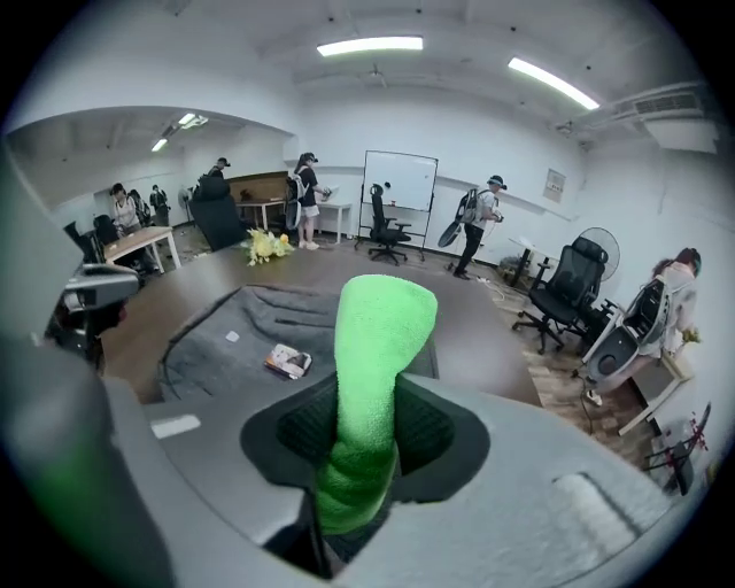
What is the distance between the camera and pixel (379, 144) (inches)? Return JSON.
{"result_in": 98.8}
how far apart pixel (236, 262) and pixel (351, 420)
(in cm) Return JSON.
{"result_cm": 73.8}
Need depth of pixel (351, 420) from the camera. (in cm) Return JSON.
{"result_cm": 8.6}
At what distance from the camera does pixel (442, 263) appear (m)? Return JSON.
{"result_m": 2.821}
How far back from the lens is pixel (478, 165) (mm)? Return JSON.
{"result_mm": 2243}
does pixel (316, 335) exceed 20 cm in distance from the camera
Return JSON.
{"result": true}
